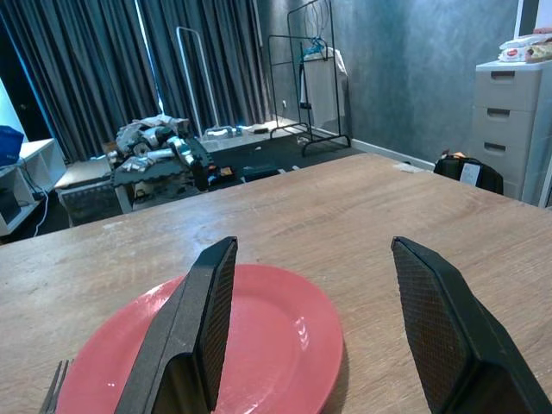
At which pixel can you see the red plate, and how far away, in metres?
(259, 337), 0.280 metres

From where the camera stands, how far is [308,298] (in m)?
0.311

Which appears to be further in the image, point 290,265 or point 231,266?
point 290,265

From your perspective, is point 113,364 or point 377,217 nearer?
point 113,364

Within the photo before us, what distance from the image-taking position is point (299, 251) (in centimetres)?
41.3

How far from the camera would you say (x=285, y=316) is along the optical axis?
29.6 cm

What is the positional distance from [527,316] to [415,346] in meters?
0.256

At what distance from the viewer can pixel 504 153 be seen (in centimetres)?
142.7

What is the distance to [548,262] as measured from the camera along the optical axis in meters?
0.333

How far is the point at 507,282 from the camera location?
1.040 ft

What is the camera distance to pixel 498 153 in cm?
145.0

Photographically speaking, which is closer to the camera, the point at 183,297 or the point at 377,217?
the point at 183,297

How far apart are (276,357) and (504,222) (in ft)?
1.054

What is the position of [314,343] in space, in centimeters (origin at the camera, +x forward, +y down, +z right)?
(26.4, 10.8, 2.8)

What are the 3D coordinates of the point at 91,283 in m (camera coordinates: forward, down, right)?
(0.422, 0.100, -0.226)

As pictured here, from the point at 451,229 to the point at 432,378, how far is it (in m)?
0.373

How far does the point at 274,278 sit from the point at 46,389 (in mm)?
209

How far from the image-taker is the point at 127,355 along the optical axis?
283 millimetres
